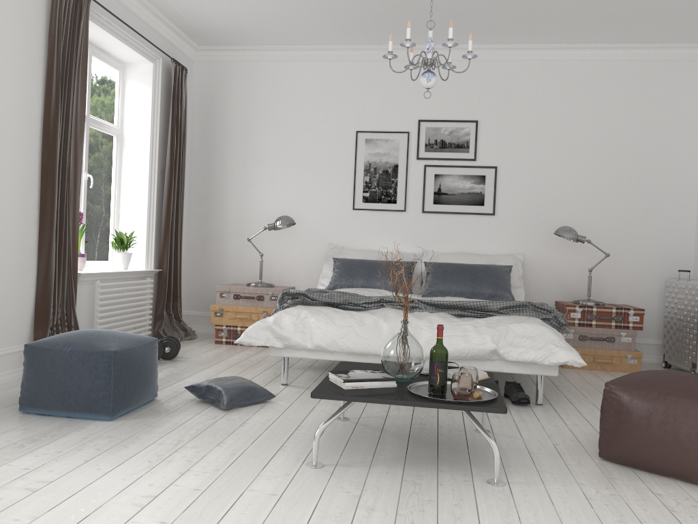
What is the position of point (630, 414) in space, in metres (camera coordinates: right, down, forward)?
(1.26, 0.68, 2.69)

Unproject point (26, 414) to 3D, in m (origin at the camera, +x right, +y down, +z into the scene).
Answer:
(-1.67, 0.79, 3.14)

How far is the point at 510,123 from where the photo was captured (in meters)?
6.00

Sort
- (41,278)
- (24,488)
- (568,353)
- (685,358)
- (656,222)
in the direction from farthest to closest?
(656,222) → (685,358) → (41,278) → (568,353) → (24,488)

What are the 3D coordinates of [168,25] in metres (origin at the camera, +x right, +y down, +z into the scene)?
(-1.72, -2.24, 5.74)

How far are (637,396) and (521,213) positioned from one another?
138 inches

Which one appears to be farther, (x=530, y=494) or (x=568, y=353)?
(x=568, y=353)

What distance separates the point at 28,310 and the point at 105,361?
1.35 meters

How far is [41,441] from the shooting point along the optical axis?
8.95 ft

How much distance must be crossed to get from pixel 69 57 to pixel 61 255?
4.54 ft

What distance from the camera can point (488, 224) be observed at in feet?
19.8

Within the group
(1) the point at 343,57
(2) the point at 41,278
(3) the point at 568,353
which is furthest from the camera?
(1) the point at 343,57

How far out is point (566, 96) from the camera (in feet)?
19.4

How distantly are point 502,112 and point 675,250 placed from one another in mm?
2122

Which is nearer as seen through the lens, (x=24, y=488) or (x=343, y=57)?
(x=24, y=488)

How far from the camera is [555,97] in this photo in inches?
234

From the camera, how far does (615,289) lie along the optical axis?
19.3 feet

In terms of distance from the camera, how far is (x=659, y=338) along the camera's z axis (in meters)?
5.81

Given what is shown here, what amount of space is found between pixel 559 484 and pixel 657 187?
4243 millimetres

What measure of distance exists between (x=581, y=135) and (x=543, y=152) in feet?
1.29

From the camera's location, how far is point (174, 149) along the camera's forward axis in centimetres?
585

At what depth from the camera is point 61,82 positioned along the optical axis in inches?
165

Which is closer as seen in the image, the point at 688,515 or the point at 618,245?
the point at 688,515
